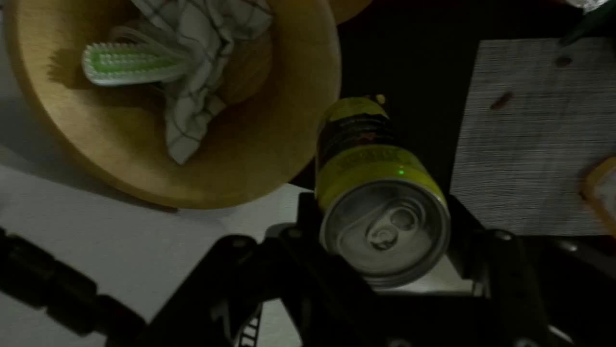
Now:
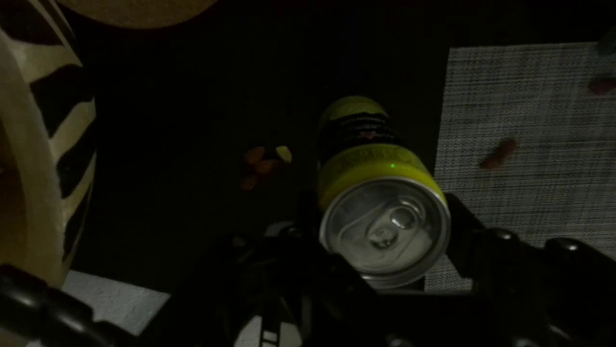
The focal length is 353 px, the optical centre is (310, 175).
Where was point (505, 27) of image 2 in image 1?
[510, 30]
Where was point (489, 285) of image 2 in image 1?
on the gripper
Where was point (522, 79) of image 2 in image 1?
[518, 59]
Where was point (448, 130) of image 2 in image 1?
[475, 88]
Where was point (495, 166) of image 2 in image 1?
[500, 109]
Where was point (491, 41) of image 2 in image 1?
[502, 38]
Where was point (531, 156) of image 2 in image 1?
[521, 104]
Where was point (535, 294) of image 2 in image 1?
on the gripper
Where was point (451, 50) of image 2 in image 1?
[480, 42]
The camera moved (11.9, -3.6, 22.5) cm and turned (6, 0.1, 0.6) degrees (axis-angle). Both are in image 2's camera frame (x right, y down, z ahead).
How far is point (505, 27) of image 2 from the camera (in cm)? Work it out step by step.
Match in image 1: (510, 30)
Lens distortion: small
Without the rotation = (510, 30) rotated by (-6, -0.1, -0.6) degrees = (501, 70)
Disparity in y = 70 − 27 = 43 px
Pixels from centre = 70 − 175 = -105 px
Depth = (focal length × move down − pixels from centre × move ahead) ÷ disparity = (353 × (-3.6) − (-105) × 22.5) ÷ 43 = (-1270.8 − (-2362.5)) ÷ 43 = 1091.7 ÷ 43 = 25.4 cm
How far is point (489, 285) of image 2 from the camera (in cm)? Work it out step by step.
Match in image 1: it moves with the camera, so can't triangulate
Depth by eye ≈ 9.3 cm
